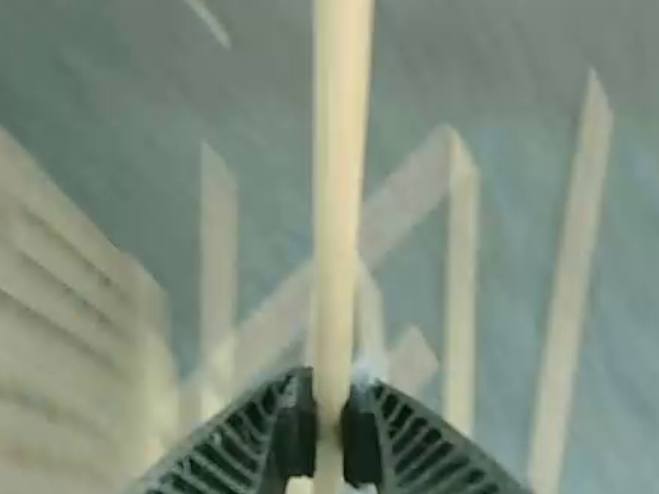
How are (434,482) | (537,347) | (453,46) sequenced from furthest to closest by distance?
1. (453,46)
2. (537,347)
3. (434,482)

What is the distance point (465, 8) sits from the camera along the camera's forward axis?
0.417 metres

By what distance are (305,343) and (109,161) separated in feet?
0.564

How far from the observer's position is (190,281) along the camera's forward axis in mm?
369

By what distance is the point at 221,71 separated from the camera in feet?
1.413

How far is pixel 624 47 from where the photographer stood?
381 millimetres

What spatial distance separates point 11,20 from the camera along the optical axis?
48.1 cm

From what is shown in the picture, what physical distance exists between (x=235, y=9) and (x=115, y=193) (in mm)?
145

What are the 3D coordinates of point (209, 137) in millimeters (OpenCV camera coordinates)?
(-70, -65, 411)

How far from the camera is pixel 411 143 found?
38.2 centimetres

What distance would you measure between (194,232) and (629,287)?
0.752ft

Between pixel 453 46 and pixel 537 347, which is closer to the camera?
pixel 537 347

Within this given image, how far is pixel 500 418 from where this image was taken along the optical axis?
30.5 centimetres

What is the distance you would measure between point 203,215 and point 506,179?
167 mm

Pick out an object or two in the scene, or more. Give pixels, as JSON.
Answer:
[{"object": "basket", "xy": [15, 311]}]

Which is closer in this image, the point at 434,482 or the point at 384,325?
the point at 434,482

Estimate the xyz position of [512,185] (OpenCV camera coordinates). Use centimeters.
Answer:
(9.7, -3.3, 35.7)

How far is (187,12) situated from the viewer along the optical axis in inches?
18.04
